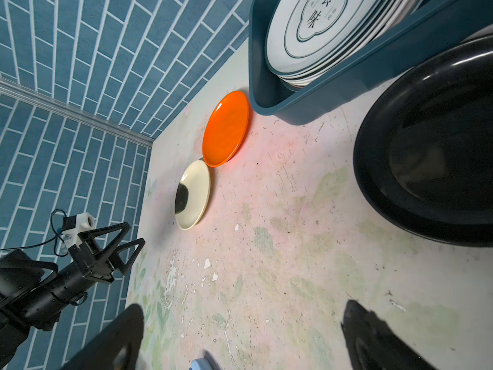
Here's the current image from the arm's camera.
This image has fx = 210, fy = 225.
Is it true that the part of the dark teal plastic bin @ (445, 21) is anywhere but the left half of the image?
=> yes
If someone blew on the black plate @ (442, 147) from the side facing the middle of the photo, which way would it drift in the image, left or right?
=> right
